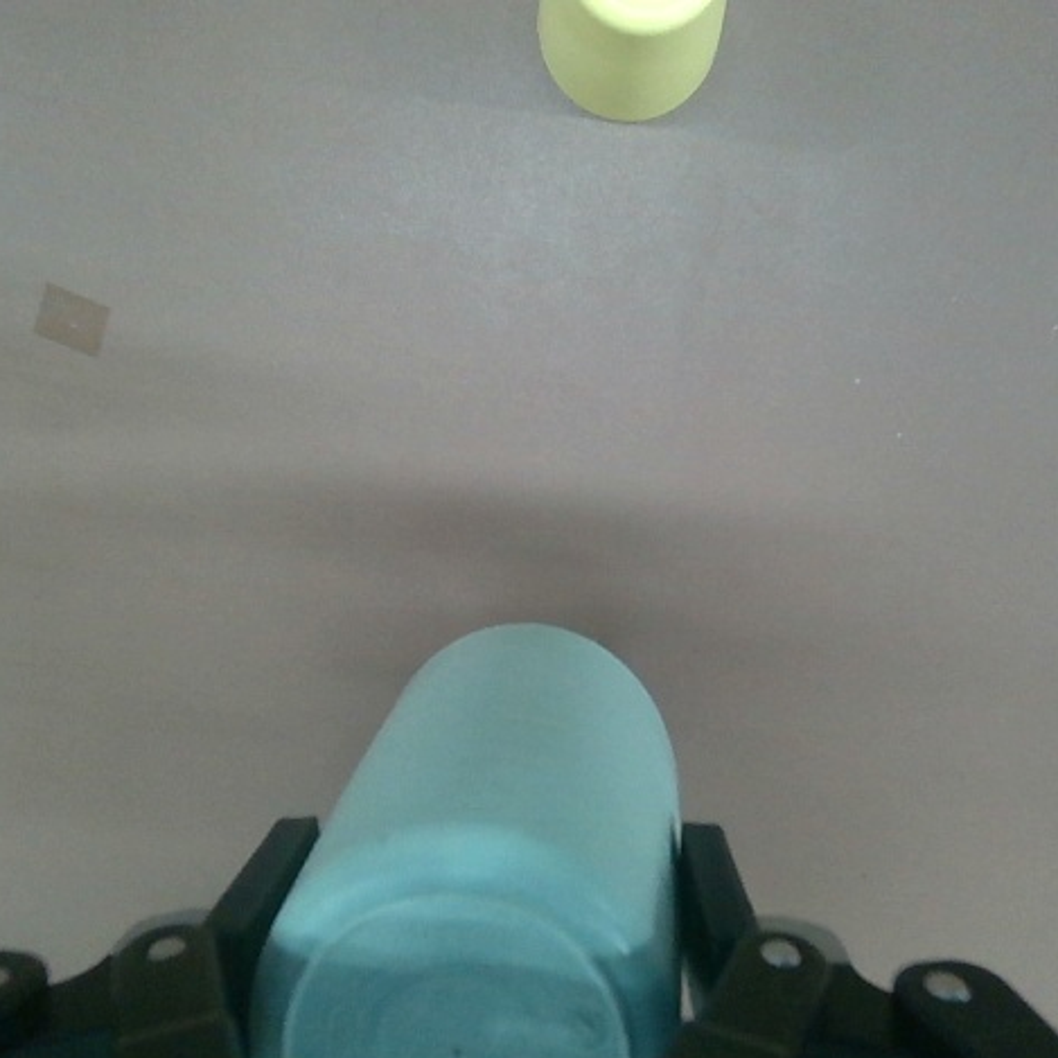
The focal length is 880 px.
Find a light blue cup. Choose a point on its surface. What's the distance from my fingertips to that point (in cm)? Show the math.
Where the fingertips would meet: at (505, 862), depth ~ 16.4 cm
Light blue cup: at (474, 930), depth ~ 11.3 cm
Forward = object depth - fingertip depth = 11.3 - 16.4 = -5.1 cm
Right of the fingertips ~ -0.1 cm
Down from the fingertips ~ -1.0 cm
Distance = sqrt(forward**2 + right**2 + down**2) = sqrt((-5.1)**2 + (-0.1)**2 + (-1.0)**2) = 5.2 cm
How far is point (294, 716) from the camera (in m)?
0.434
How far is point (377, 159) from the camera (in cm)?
37.4
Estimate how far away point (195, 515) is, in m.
0.410
